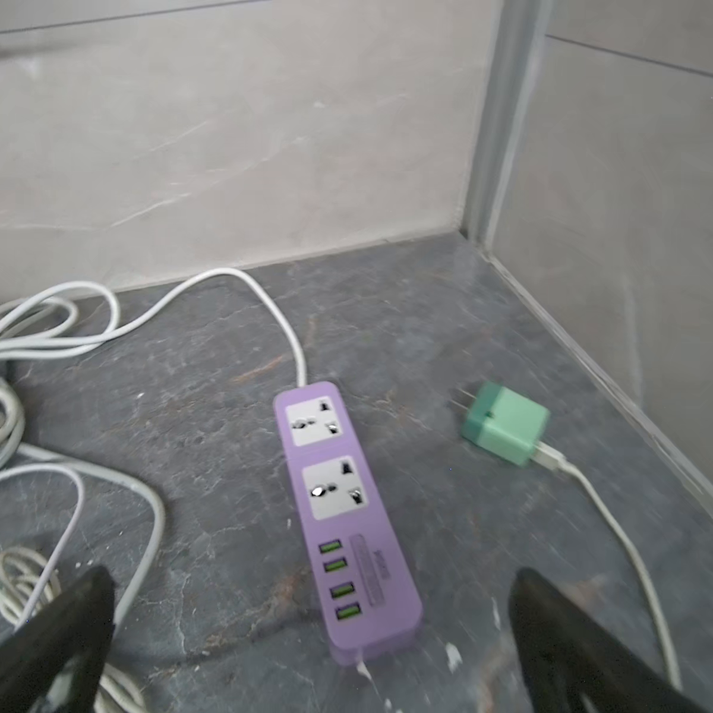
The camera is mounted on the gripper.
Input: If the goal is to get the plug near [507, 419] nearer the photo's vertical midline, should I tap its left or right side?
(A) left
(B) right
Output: (B) right
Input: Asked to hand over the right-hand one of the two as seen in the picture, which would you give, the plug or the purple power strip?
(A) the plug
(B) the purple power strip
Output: (A) the plug
